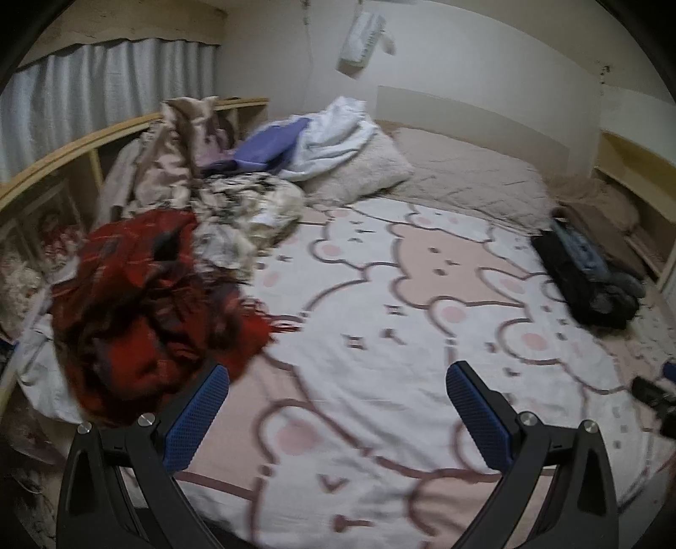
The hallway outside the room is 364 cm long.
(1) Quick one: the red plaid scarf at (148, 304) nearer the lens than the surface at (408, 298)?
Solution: Yes.
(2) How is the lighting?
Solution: The lighting is fairly dim, with darker areas toward the edges.
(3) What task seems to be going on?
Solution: The robot or gripper seems to be tidying clothes and fabrics on a bed.
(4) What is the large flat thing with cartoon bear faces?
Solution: It is a bed sheet or cover spread over the bed.
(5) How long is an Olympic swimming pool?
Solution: 50 metres
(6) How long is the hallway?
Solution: The hallway is 364 cm long.
